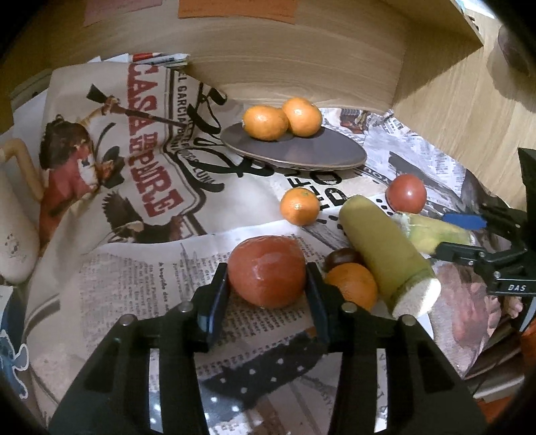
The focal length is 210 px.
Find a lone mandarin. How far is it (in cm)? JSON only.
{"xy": [299, 206], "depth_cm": 16.5}
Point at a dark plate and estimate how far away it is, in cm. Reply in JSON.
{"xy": [295, 151], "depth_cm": 26.6}
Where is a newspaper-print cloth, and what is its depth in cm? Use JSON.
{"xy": [141, 268], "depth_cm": 12.1}
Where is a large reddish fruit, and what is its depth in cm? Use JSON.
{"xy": [267, 271], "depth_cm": 9.4}
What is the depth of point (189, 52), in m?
0.244
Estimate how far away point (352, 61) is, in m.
0.327
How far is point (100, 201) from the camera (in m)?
0.163
